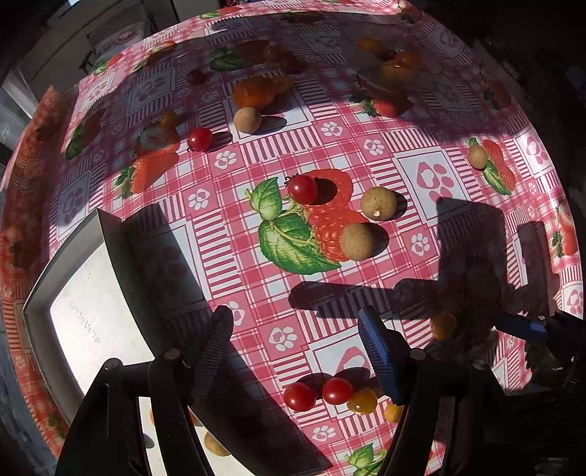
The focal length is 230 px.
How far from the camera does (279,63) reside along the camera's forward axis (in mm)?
184

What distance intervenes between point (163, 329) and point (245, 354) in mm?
66

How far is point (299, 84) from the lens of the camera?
7.54 inches

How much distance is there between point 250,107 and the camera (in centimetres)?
15.7

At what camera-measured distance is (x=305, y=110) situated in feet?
0.606

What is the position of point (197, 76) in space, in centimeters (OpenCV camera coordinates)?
(-11.0, -19.3, 18.0)

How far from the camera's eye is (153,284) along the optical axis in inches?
6.10

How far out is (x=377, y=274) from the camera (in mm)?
161

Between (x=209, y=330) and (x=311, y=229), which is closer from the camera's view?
(x=209, y=330)

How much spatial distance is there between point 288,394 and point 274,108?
0.238 meters

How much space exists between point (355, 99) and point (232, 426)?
0.320 meters

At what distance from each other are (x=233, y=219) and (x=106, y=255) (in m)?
0.128

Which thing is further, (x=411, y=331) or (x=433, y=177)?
(x=433, y=177)

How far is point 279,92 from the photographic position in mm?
176

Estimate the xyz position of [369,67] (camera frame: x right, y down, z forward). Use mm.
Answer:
(76, -188, 168)

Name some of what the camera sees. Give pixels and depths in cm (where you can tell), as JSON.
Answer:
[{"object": "longan", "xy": [216, 445]}, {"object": "grey tray", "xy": [73, 311]}, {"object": "pink checked tablecloth", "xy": [366, 293], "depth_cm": 15.9}]

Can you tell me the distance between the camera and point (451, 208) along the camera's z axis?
0.172m

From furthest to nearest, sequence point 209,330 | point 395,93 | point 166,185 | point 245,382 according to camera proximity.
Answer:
point 395,93
point 166,185
point 245,382
point 209,330
